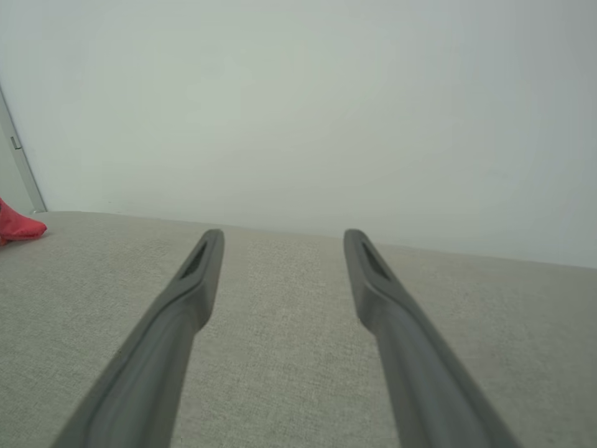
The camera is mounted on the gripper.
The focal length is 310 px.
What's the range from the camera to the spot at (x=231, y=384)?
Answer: 23.0 centimeters
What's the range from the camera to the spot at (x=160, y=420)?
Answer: 5.9 centimeters
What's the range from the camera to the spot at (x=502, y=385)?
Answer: 23.6 centimeters
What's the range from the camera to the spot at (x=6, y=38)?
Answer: 66.7 centimeters
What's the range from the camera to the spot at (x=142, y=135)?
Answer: 68.6 centimeters
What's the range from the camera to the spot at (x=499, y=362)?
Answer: 25.5 centimeters
